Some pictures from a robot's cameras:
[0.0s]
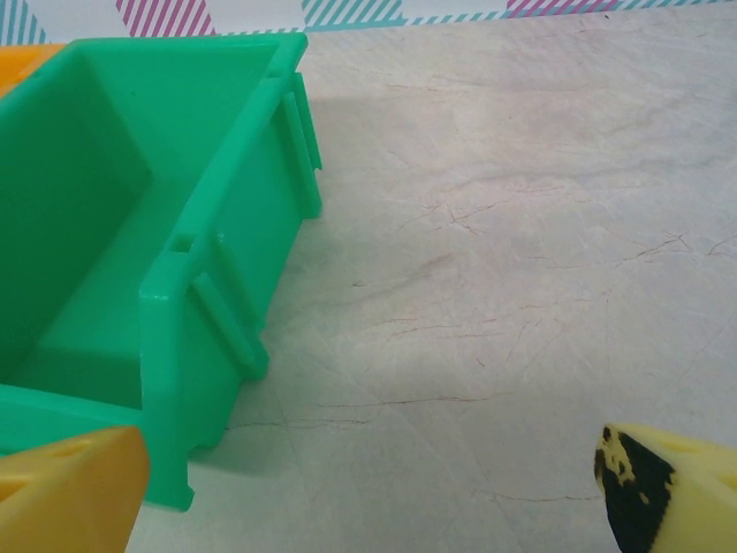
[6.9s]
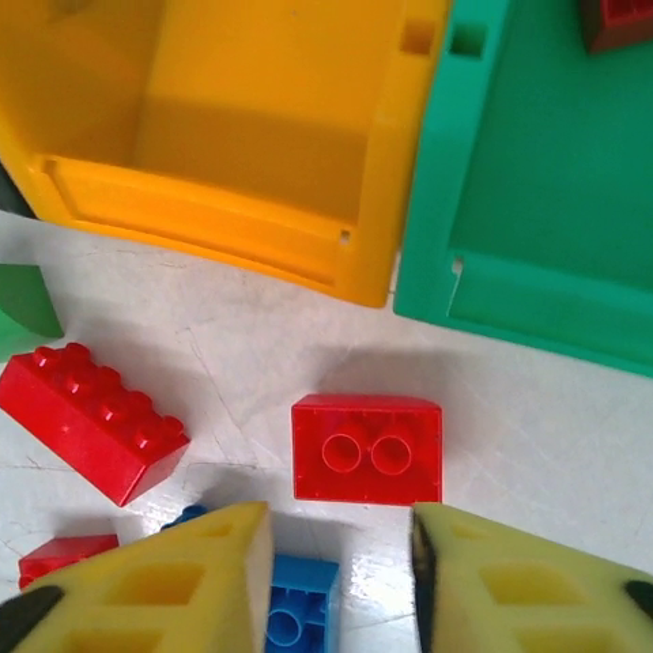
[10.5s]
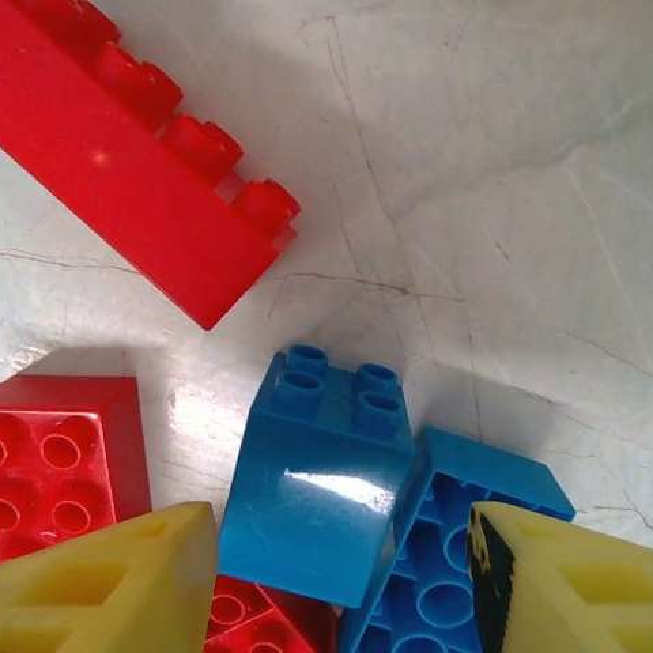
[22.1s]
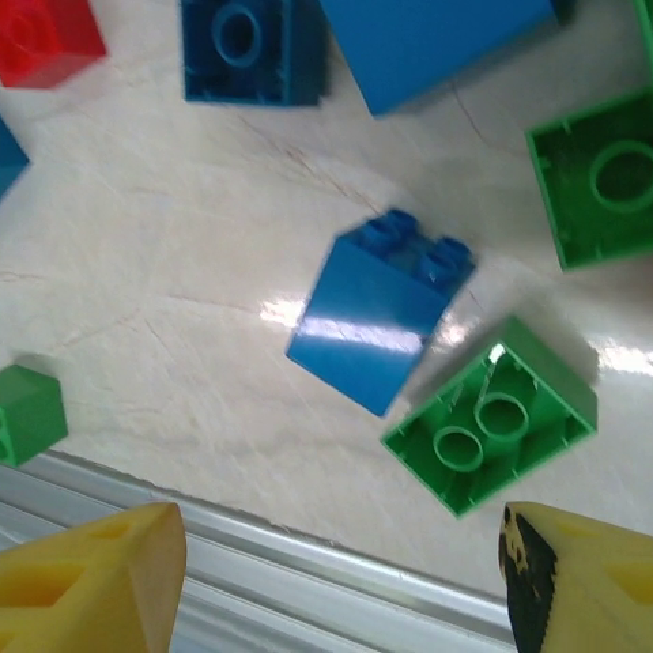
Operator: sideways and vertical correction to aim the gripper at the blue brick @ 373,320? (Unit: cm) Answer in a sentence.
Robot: The alignment correction needed for the blue brick @ 373,320 in the tool frame is 0.8 centimetres to the right and 1.7 centimetres up.
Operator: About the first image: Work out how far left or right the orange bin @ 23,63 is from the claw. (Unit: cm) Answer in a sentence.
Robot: Laterally, the orange bin @ 23,63 lies away from the gripper tips by 17.3 centimetres to the left.
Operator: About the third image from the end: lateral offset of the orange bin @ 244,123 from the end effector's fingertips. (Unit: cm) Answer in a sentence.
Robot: The lateral offset of the orange bin @ 244,123 from the gripper fingertips is 3.3 centimetres to the left.
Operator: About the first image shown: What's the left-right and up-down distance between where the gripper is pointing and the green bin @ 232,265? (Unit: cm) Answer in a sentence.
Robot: Along its own axes, the gripper should go toward the green bin @ 232,265 by 4.3 centimetres to the left and 1.3 centimetres up.
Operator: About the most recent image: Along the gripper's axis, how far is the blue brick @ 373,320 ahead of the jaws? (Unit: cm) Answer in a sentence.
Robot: Along the tool axis, the blue brick @ 373,320 sits beyond the tool tip by 5.0 centimetres.
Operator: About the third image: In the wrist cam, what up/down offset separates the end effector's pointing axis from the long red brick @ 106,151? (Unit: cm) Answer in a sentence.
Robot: In the tool frame, the up-or-down offset from the tool line to the long red brick @ 106,151 is 6.0 centimetres up.
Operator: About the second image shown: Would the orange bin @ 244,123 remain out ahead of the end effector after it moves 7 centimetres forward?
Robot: Yes.
